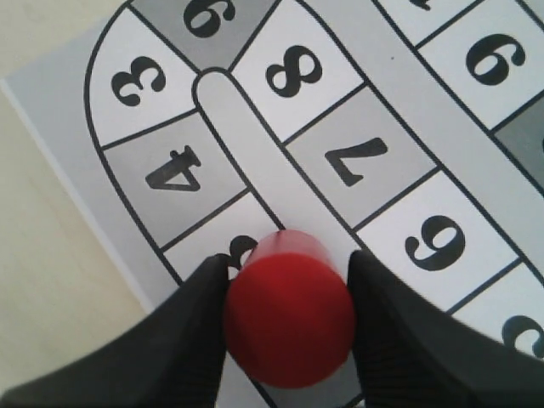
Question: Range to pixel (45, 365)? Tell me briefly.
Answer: About 17.4 cm from the camera.

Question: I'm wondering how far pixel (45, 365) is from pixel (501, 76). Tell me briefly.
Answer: ~22.2 cm

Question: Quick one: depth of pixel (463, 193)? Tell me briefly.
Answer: It's 17.1 cm away.

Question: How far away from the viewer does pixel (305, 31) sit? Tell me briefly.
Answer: It's roughly 18.2 cm from the lens.

